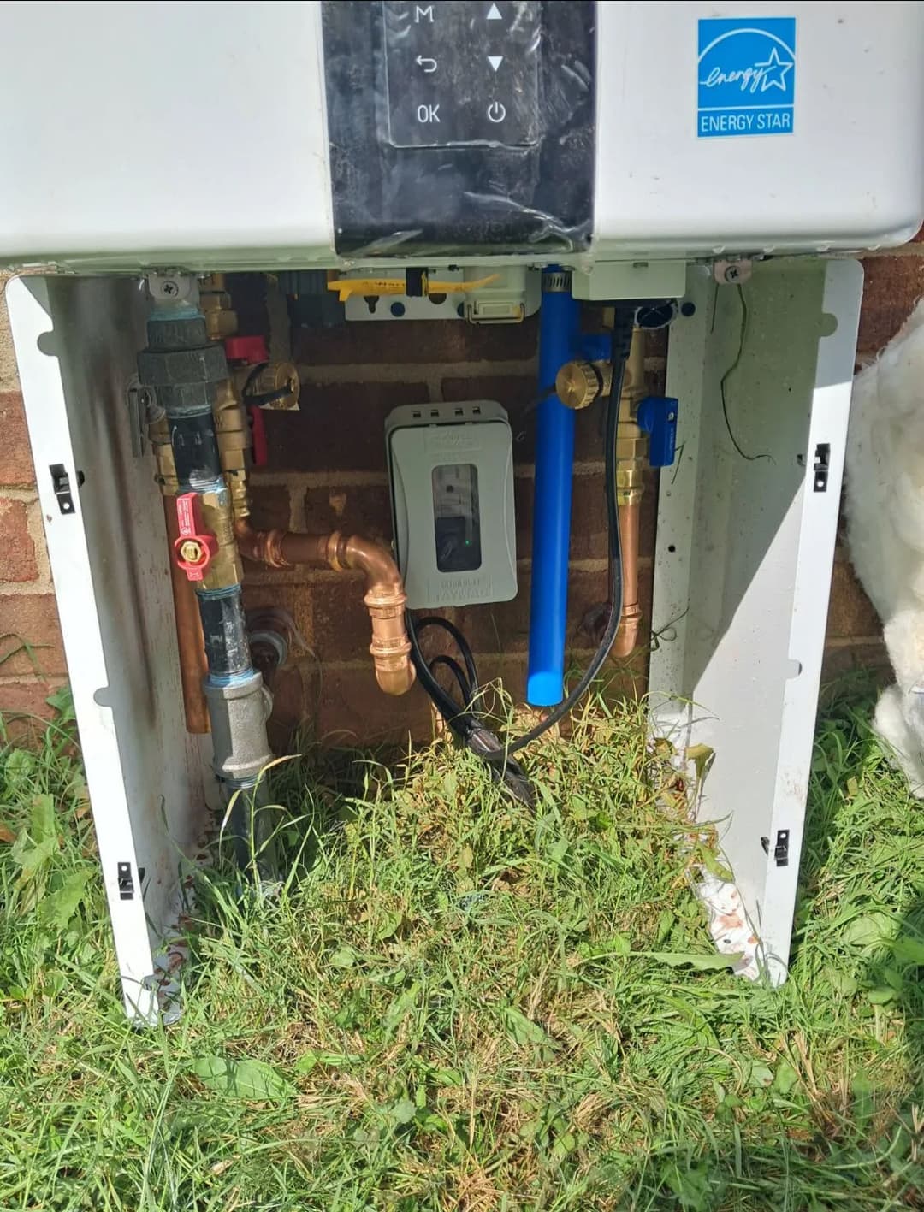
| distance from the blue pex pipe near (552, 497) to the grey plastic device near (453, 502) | 7 centimeters. |
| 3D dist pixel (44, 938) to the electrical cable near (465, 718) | 28 centimeters. |
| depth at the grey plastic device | 90 centimeters. |
